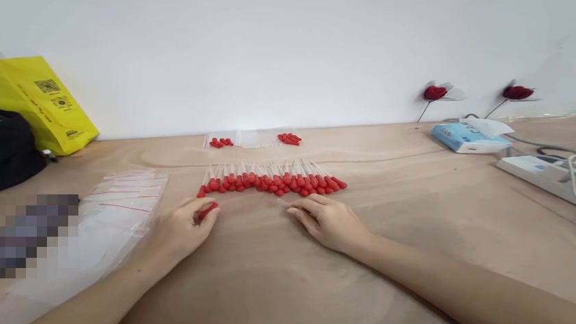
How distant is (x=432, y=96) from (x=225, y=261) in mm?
723

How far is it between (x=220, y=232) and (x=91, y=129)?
23.07 inches

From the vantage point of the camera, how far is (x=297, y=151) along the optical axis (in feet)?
1.777

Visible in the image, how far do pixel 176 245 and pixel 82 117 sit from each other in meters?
0.596

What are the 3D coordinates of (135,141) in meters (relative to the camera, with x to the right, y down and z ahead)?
(-0.435, -0.075, 0.564)

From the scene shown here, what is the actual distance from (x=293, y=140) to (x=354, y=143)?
161 millimetres

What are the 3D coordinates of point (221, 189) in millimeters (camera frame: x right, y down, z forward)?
(-125, 66, 399)

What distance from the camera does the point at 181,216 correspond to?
0.899ft

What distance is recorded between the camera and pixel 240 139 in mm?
589

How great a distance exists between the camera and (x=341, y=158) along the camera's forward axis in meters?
0.518

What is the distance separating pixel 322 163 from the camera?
1.617 ft

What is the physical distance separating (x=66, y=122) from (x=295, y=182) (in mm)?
644

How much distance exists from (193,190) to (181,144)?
233 mm

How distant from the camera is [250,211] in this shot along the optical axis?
0.360m

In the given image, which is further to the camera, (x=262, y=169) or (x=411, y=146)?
(x=411, y=146)

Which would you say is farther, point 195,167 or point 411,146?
point 411,146

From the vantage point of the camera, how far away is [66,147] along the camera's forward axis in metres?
0.484

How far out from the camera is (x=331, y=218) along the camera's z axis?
11.49 inches

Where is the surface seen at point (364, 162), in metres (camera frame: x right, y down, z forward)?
(0.169, -0.003, 0.510)

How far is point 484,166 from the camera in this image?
1.693 ft
